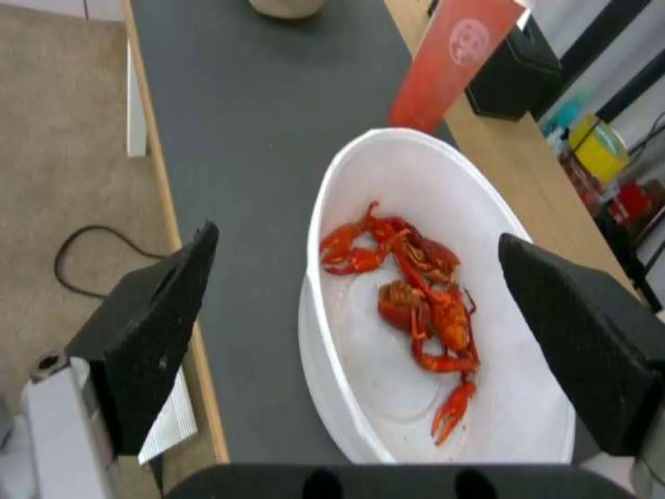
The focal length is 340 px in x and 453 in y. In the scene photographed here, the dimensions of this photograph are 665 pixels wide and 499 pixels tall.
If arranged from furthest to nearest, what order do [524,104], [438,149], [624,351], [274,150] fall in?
[524,104] → [274,150] → [438,149] → [624,351]

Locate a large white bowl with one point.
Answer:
(415, 172)

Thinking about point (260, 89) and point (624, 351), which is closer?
point (624, 351)

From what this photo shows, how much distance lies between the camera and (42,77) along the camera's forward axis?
3.768 feet

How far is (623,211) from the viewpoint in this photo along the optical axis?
202.5cm

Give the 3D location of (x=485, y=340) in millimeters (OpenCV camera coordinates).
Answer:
(158, 71, 347)

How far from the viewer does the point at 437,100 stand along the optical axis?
0.396 meters

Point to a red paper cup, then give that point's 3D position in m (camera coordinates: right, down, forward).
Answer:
(454, 63), at (0.130, -0.150, 0.361)

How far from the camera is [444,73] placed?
371 millimetres

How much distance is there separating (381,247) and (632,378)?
28.0 cm

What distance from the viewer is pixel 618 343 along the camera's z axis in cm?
7.4

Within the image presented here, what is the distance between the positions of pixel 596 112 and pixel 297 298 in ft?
3.987

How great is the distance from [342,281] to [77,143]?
3.905ft

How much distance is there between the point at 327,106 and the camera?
0.421 meters

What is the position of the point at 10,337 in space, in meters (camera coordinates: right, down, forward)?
(-0.828, 0.171, 0.850)

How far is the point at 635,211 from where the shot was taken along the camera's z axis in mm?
2009

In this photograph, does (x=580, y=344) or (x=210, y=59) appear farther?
(x=210, y=59)

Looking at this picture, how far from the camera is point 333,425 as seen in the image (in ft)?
0.817

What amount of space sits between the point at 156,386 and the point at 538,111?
0.884 metres
